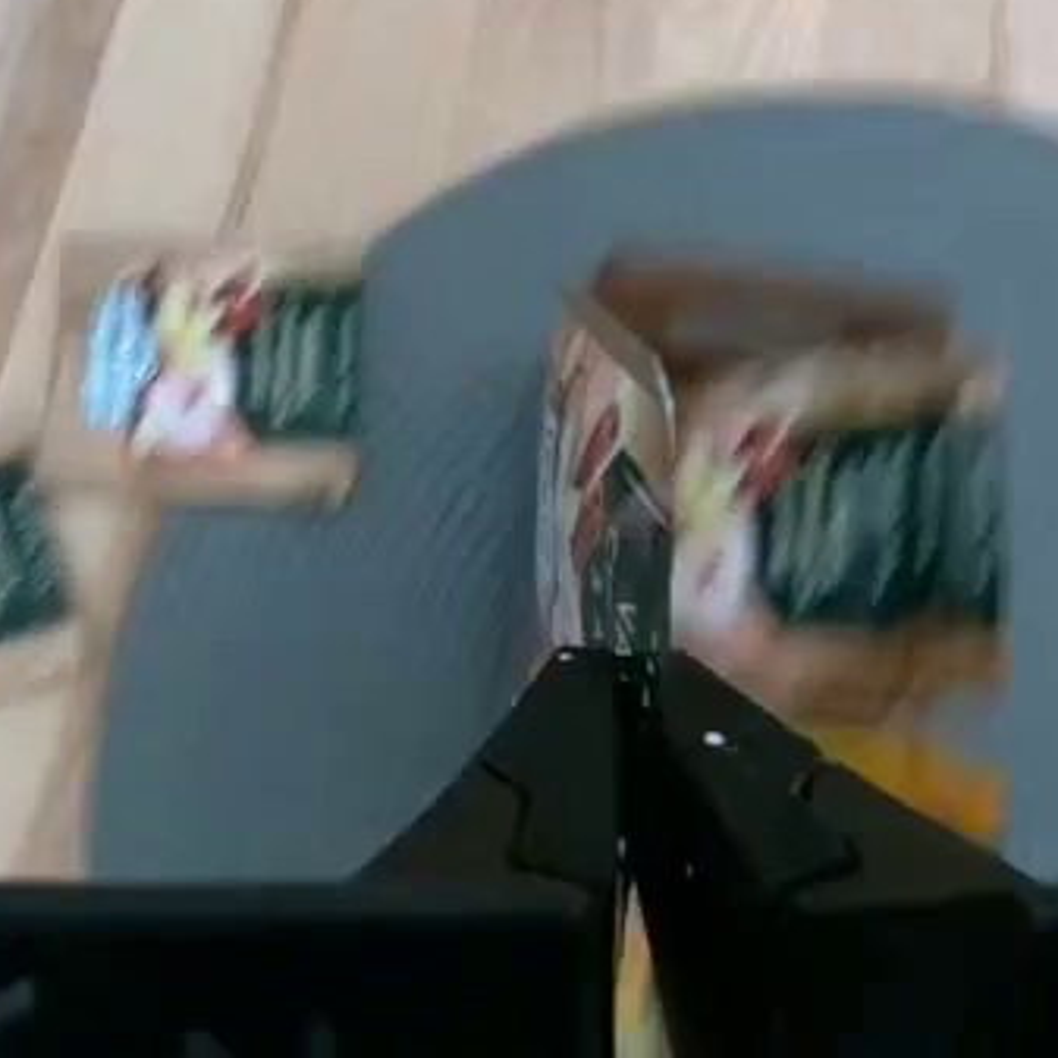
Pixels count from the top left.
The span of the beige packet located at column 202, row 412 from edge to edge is 3 inches.
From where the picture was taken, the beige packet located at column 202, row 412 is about 10 inches away.
